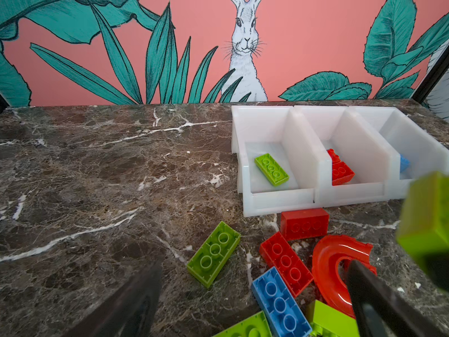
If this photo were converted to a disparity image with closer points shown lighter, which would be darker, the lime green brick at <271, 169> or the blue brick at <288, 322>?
the lime green brick
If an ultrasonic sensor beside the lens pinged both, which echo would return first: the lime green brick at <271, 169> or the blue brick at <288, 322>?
the blue brick
